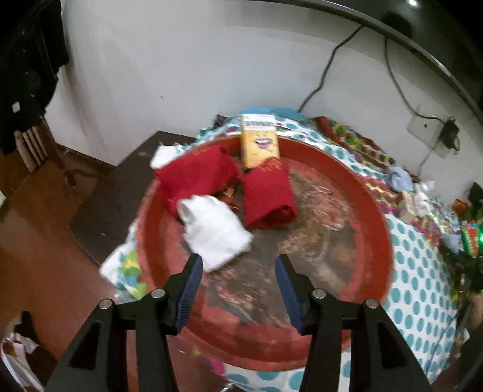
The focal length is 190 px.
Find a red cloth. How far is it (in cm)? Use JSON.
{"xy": [269, 203], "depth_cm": 20.1}
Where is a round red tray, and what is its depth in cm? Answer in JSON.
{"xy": [238, 324], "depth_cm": 15.6}
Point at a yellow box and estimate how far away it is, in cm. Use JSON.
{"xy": [259, 128], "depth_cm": 25.7}
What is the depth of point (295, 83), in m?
0.348
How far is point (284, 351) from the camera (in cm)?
13.4
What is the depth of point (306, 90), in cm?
35.0
